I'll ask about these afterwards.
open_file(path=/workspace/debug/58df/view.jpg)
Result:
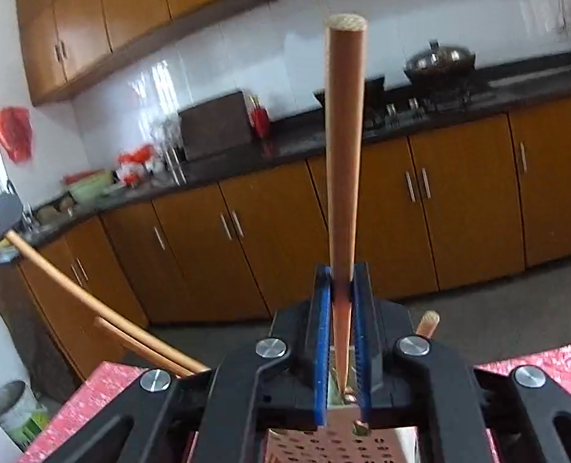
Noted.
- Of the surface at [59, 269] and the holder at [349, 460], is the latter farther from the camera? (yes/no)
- No
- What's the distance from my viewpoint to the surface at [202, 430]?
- About 0.06 m.
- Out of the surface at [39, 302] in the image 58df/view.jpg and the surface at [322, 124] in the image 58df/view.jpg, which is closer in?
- It looks like the surface at [39, 302] in the image 58df/view.jpg is nearer.
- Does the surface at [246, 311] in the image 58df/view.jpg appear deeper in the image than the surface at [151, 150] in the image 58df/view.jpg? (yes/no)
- No
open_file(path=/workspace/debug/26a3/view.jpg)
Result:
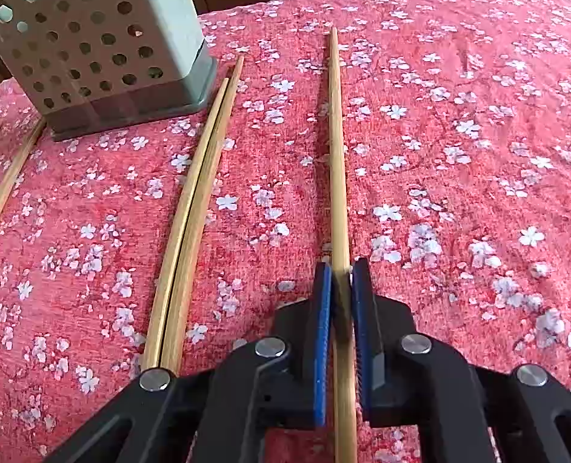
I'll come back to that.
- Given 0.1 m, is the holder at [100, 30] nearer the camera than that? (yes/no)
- No
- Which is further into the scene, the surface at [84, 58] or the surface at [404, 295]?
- Farther: the surface at [84, 58]
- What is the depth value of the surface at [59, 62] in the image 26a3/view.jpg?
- Looks like 0.18 m.
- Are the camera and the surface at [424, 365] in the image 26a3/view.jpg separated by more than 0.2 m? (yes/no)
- No
